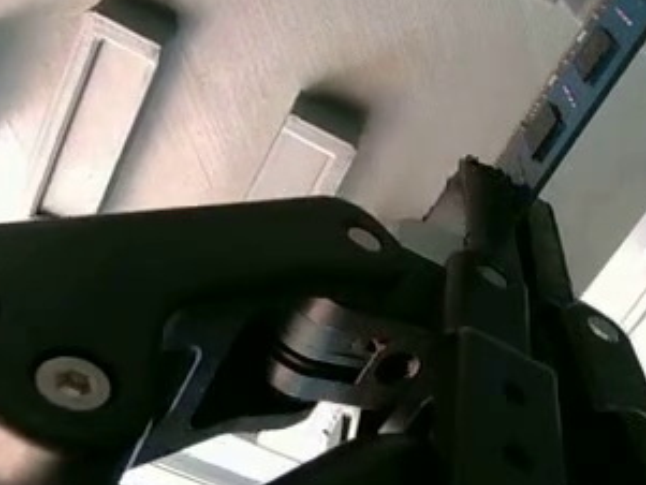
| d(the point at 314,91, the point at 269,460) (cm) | 12.2 |
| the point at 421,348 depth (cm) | 11.5 |
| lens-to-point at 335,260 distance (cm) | 11.3 |
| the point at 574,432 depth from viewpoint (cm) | 10.6 |
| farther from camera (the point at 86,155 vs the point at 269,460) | point at 269,460 |
